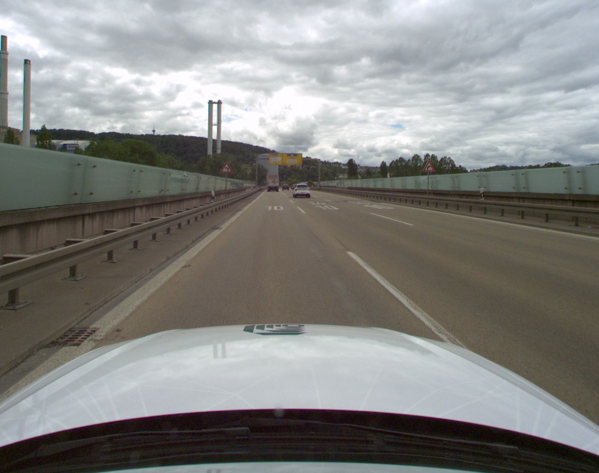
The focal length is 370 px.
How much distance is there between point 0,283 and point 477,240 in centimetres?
1029

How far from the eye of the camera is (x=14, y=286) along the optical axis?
381 centimetres

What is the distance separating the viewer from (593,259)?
8.07m

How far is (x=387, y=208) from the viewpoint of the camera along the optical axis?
954 inches

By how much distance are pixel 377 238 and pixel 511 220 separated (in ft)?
24.7

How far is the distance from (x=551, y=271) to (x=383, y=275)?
294 centimetres

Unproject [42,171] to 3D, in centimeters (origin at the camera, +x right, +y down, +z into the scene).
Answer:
(-454, -110, 610)

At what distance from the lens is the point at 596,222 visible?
13809 mm

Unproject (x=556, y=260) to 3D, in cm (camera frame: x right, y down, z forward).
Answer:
(498, 40, 790)

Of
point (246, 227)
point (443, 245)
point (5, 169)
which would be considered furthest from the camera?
point (246, 227)

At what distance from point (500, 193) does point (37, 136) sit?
3073 inches

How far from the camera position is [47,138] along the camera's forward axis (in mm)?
66811

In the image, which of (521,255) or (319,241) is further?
(319,241)

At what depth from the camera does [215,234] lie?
11.8 m

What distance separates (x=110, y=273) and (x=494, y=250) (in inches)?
319

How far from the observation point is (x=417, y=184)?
1161 inches

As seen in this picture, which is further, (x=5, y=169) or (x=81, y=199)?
(x=81, y=199)

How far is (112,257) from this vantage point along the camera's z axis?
700 centimetres

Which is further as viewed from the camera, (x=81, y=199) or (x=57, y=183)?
(x=81, y=199)

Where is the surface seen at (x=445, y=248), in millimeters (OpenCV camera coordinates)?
(3379, 235, 9214)

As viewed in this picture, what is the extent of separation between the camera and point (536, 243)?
33.0 ft

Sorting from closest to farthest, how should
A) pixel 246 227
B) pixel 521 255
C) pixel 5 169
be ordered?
1. pixel 5 169
2. pixel 521 255
3. pixel 246 227

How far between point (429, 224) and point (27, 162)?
12905mm
